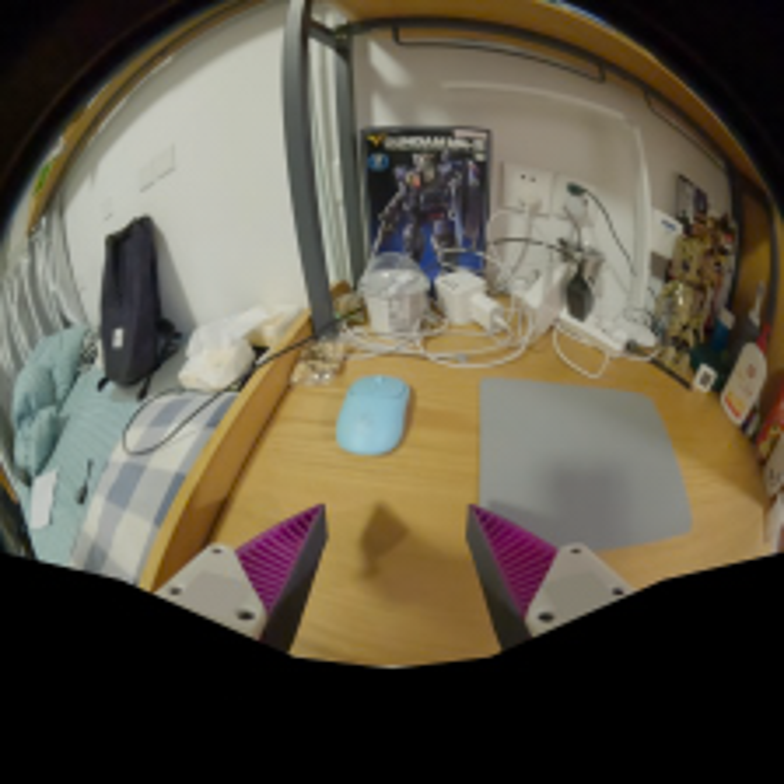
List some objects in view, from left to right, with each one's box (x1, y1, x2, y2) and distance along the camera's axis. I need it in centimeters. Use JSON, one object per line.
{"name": "white plastic bag", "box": [178, 308, 270, 392], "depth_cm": 51.3}
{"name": "light blue computer mouse", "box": [336, 374, 410, 455], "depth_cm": 28.9}
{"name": "white charging cable", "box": [343, 298, 532, 368], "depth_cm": 41.0}
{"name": "clear plastic container", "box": [357, 252, 430, 332], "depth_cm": 37.7}
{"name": "Gundam model box", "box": [360, 126, 490, 280], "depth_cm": 37.9}
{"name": "white power adapter", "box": [434, 270, 486, 326], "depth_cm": 41.5}
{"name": "white power adapter", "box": [469, 290, 504, 332], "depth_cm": 40.6}
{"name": "gray mouse pad", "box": [480, 378, 690, 550], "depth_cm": 26.1}
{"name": "white wall socket", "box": [504, 161, 553, 217], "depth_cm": 39.1}
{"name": "white wall socket", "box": [553, 175, 595, 228], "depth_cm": 37.9}
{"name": "white power strip", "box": [560, 308, 630, 357], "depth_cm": 36.5}

